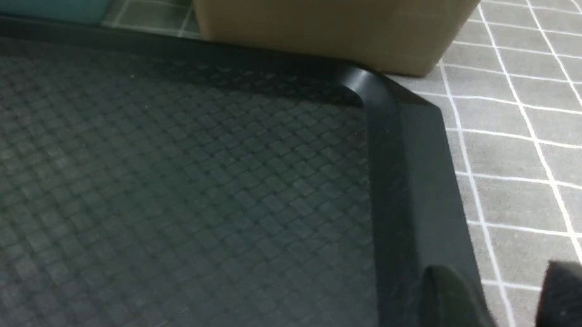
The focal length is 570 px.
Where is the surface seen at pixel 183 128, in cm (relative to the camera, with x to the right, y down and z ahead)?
(-6.1, -2.0, 32.6)

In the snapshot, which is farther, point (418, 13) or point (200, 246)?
point (418, 13)

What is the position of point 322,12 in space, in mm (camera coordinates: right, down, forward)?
(20, -96, 365)

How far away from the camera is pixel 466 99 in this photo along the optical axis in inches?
15.42

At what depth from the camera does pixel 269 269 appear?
26.0 cm

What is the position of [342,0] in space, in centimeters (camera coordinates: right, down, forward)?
(3.2, -10.1, 35.4)

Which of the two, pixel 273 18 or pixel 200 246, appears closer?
pixel 200 246

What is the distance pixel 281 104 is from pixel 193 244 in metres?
0.12

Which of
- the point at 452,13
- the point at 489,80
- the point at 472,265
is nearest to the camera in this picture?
the point at 472,265

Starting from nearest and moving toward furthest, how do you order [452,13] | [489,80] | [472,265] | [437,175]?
[472,265], [437,175], [452,13], [489,80]

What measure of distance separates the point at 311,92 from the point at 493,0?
0.803ft

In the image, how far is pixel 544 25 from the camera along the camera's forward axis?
19.14 inches

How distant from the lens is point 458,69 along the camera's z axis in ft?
1.38

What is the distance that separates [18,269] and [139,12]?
24.0 cm

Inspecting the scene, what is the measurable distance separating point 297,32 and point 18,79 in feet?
0.57

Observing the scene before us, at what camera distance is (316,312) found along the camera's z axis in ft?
0.81

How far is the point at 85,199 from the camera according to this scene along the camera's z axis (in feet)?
0.92

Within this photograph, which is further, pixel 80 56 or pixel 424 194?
pixel 80 56

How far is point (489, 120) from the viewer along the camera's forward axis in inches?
14.88

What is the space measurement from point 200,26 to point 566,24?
0.31 meters

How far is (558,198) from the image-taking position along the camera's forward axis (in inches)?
12.93

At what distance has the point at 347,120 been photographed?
34.8 cm

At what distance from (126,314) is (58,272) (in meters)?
0.04
